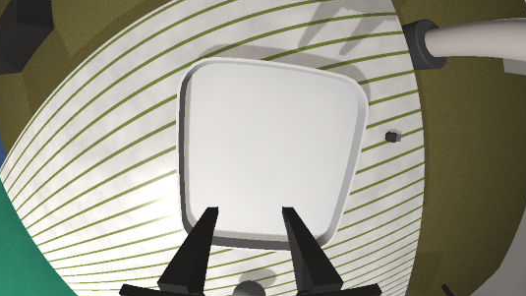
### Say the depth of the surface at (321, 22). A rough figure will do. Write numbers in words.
twenty-two centimetres

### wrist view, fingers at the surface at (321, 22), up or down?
up

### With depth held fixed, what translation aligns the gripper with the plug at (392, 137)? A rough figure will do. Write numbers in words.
right twenty-three centimetres and up three centimetres

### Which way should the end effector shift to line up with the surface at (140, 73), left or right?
left

